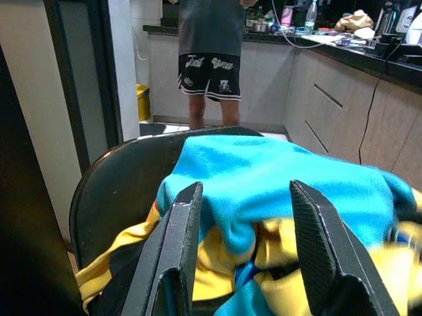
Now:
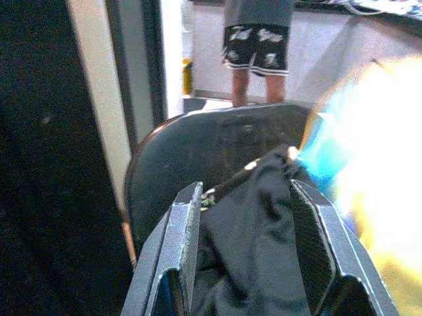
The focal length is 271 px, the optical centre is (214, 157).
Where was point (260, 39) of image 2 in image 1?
[213, 67]
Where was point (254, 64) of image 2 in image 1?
[208, 89]
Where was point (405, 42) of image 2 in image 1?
[339, 70]
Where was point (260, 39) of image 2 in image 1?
[213, 66]
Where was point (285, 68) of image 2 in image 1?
[238, 94]
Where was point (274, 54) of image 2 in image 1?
[227, 81]
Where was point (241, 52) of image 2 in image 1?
[196, 79]
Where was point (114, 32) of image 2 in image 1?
[63, 59]
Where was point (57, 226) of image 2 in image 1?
out of view
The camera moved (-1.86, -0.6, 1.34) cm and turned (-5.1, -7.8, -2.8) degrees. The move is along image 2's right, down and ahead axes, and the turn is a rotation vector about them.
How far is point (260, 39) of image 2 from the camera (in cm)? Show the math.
In image 1: (213, 67)
Lens distortion: small
Corrected for the turn = (213, 67) rotated by (5.1, 7.8, 2.8) degrees = (256, 39)
Disparity in x = 256 - 260 = -4 px, too small to triangulate
Estimated depth ≈ 108.2 cm
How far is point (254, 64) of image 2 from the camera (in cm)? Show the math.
In image 1: (208, 89)
Lens distortion: small
Corrected for the turn = (208, 89) rotated by (5.1, 7.8, 2.8) degrees = (249, 63)
Disparity in x = 249 - 254 = -5 px, too small to triangulate
Estimated depth ≈ 112.7 cm
